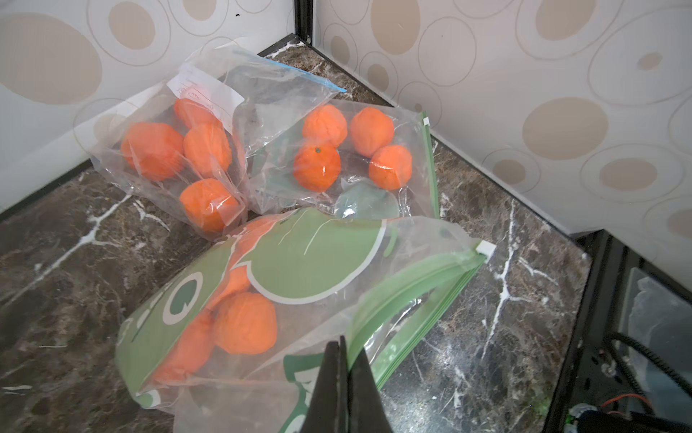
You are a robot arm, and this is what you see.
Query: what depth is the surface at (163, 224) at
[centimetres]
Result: Roughly 34.8 cm
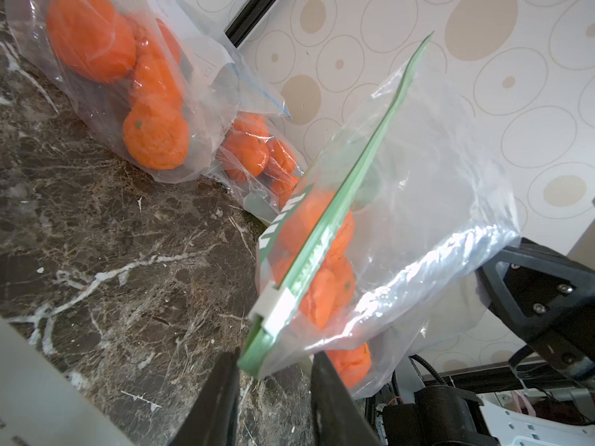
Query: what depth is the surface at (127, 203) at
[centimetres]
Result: Roughly 23.5 cm
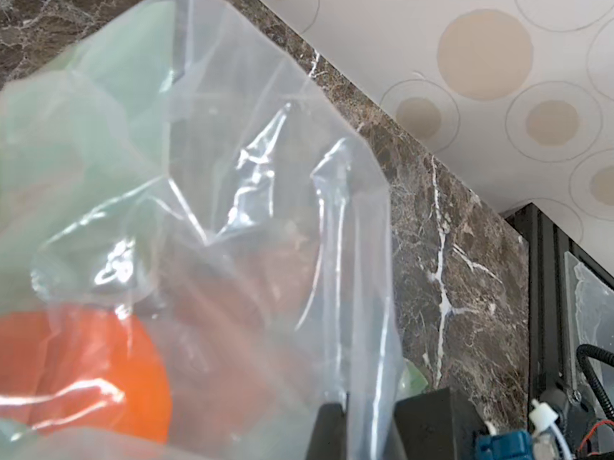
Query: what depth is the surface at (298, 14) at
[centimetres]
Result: Roughly 55.4 cm
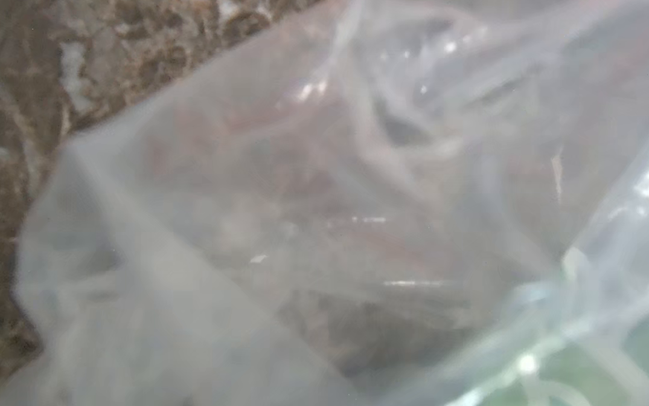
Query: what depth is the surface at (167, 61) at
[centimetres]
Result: Roughly 10.8 cm
